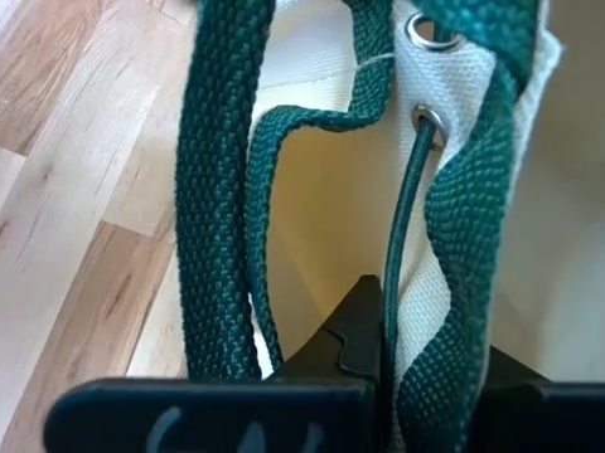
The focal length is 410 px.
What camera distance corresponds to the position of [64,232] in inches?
9.46

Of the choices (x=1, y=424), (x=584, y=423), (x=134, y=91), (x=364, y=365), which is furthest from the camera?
(x=134, y=91)

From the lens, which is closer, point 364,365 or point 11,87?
point 364,365

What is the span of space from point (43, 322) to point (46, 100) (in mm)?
124

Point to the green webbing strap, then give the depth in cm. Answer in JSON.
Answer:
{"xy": [223, 189], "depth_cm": 8.3}

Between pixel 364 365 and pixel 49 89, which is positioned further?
pixel 49 89

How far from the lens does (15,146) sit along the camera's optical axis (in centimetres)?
23.5

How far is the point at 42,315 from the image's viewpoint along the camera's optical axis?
0.760 ft

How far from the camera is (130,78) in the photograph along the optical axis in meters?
0.264

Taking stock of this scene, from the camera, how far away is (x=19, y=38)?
24.1cm

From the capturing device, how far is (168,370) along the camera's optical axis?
0.256m

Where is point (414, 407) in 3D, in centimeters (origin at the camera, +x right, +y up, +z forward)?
(1.9, -3.1, 6.8)

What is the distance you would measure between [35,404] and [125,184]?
128mm

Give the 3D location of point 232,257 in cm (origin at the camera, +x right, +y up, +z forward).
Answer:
(-1.4, -0.6, 8.5)

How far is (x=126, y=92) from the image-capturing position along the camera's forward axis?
26.2 centimetres

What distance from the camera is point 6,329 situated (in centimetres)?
22.5

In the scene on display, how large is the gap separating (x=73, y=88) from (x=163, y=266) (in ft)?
0.379

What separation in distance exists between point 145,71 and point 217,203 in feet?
0.732
